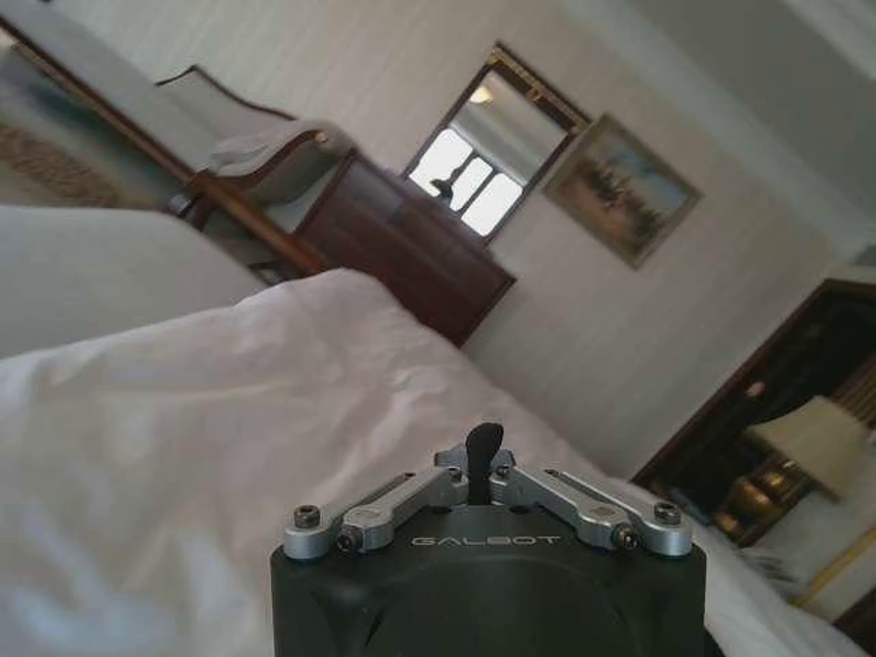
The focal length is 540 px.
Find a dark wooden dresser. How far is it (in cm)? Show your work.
Position in the image: (372, 225)
Opposite edges: (324, 191), (490, 307)
Size in the image = sqrt((490 - 324)^2 + (307 - 191)^2) = 203 px
True size ≈ 108.0 cm
Depth = focal length * true size / size in the image = 540 * 108.0 / 203 = 287.3 cm
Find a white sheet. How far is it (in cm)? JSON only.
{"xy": [162, 445], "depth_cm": 42.7}
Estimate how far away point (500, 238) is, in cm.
330.5
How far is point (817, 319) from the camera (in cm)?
314.6
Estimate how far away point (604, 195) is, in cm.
322.1
